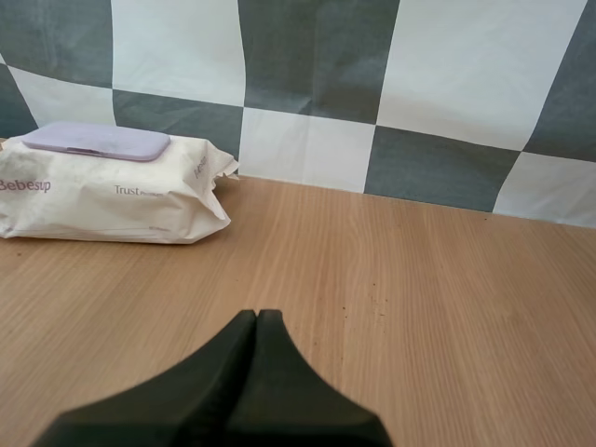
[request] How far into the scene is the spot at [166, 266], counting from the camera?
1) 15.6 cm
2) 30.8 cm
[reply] 2)
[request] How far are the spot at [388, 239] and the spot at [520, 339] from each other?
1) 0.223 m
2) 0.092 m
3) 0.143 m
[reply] 3)
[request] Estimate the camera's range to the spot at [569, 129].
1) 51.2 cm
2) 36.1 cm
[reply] 2)
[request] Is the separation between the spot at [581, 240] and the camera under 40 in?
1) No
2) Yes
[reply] 2)
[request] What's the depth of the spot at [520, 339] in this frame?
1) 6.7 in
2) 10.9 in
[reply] 2)
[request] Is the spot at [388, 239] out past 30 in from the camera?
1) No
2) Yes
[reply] 1)
